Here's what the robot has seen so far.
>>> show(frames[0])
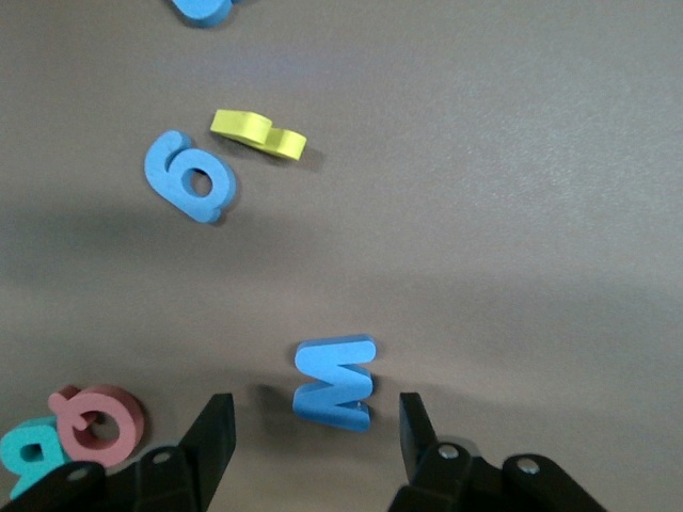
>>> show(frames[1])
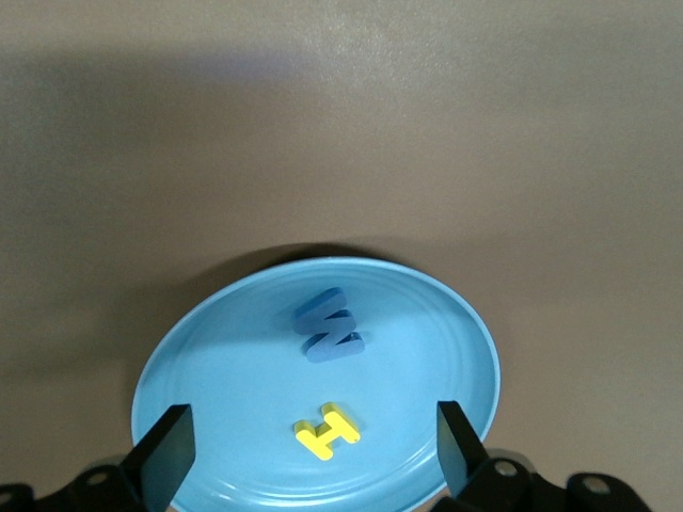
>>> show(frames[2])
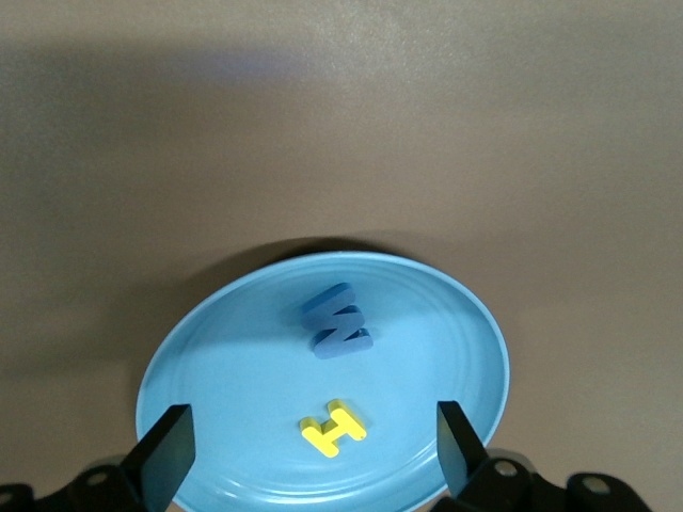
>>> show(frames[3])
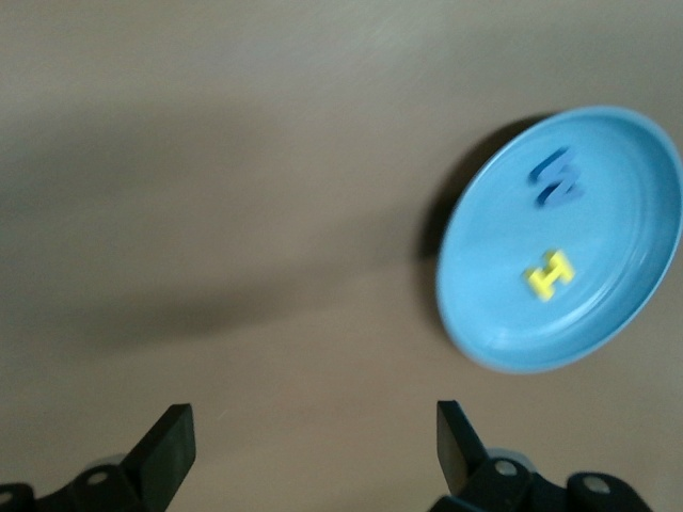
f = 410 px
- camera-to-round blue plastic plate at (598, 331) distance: 335 millimetres.
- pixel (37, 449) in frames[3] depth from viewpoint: 285 millimetres.
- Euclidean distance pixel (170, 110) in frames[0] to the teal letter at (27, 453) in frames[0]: 152 millimetres.
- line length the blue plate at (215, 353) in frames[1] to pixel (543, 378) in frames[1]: 210 millimetres.
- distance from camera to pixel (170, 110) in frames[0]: 156 millimetres.
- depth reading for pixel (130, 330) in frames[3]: 268 millimetres.
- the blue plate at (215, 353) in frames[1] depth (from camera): 214 millimetres.
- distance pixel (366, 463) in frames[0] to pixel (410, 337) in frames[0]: 59 millimetres.
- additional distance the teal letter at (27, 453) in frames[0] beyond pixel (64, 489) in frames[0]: 71 millimetres.
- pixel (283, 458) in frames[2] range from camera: 248 millimetres.
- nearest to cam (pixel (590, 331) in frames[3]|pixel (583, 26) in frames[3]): Pixel (583, 26) in frames[3].
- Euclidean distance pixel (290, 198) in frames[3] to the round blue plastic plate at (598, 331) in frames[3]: 271 millimetres.
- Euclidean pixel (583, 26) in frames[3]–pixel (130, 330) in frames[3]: 352 millimetres.
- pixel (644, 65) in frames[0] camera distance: 156 millimetres.
